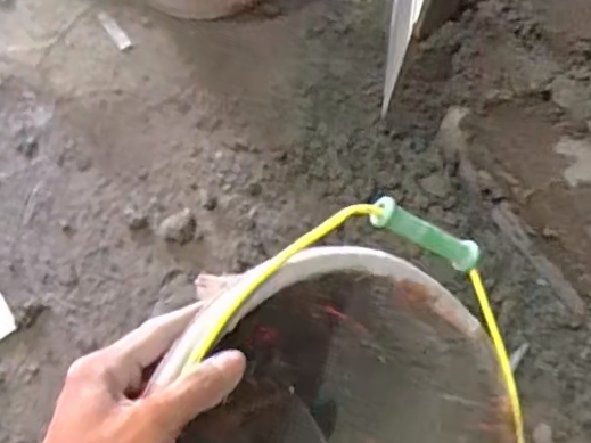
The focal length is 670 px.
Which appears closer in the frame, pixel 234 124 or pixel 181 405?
pixel 181 405

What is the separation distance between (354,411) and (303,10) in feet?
1.528

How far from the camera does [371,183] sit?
2.235ft

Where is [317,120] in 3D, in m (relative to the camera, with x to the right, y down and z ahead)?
(0.023, -0.109, 0.718)

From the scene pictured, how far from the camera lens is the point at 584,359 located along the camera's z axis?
0.621 m

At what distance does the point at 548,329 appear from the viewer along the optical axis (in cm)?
63.2

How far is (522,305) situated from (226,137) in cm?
33.6

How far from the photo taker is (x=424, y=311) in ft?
1.410

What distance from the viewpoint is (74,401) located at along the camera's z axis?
29.9cm

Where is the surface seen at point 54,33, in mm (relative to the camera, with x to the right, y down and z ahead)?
(-279, -218, 748)

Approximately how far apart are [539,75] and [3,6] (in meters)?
0.588

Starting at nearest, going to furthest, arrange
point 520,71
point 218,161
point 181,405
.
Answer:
point 181,405
point 520,71
point 218,161

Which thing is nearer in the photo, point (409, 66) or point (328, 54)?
point (409, 66)

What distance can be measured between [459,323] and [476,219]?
26.5 centimetres

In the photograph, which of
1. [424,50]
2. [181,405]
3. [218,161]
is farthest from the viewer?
[218,161]

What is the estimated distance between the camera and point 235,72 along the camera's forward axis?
0.732 m

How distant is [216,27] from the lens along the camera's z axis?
2.492 feet

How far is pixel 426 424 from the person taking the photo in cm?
48.9

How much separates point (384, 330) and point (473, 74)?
252mm

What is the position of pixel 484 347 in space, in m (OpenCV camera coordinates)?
(0.119, 0.080, 0.435)

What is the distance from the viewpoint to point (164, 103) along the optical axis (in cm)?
70.9

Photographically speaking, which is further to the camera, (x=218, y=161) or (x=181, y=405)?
(x=218, y=161)

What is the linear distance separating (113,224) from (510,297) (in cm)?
38.8
